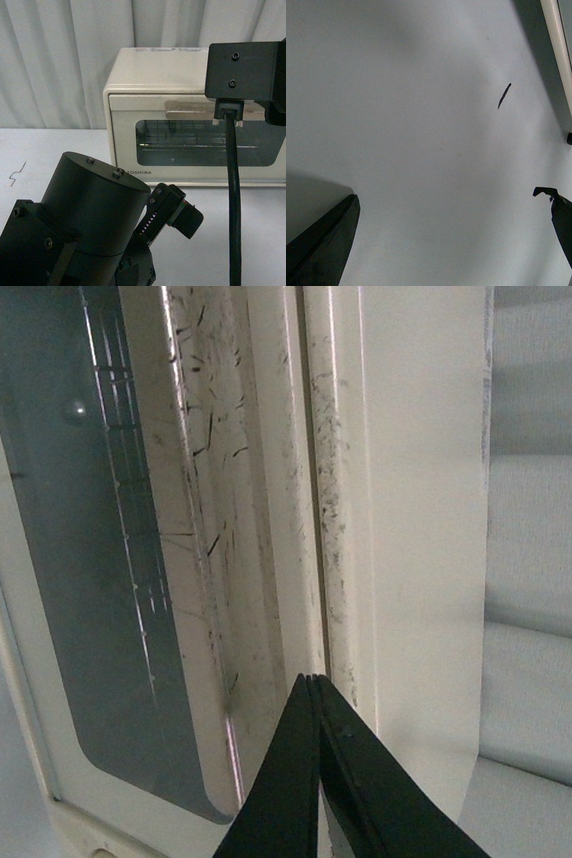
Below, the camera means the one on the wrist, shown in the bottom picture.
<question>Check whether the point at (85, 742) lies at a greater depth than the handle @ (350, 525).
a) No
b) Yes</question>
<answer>b) Yes</answer>
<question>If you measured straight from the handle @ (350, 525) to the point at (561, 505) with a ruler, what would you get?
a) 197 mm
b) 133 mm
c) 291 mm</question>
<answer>a) 197 mm</answer>
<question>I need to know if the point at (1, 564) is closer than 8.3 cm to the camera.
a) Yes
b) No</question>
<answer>b) No</answer>
